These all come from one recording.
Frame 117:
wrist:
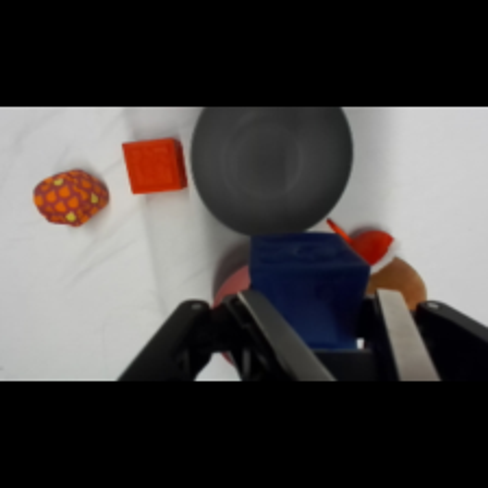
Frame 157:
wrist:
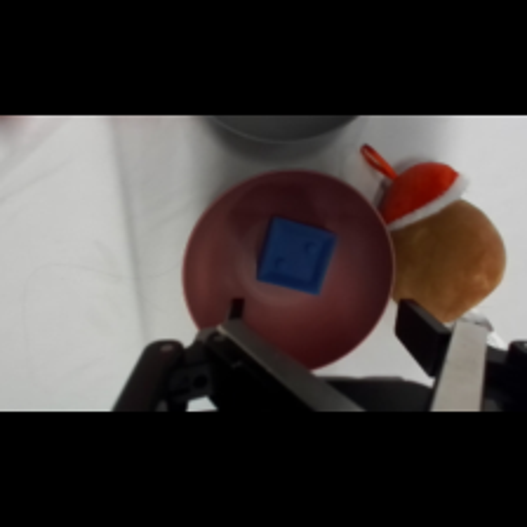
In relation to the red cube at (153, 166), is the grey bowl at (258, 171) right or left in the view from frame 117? right
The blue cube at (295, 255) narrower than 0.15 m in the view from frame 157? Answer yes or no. yes
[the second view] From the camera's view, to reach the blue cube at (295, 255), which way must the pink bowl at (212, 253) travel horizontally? right
